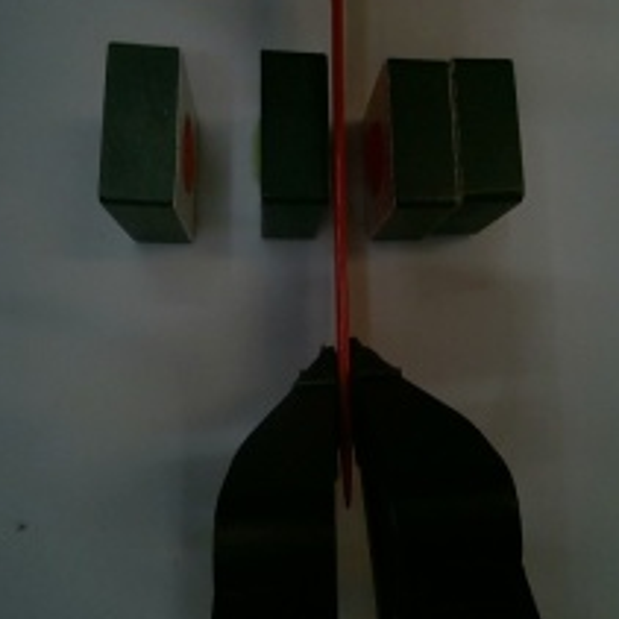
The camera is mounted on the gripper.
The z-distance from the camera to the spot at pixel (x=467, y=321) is 15.5cm.
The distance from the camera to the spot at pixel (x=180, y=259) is 15.1cm.
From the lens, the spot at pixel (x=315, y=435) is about 8.9cm away.
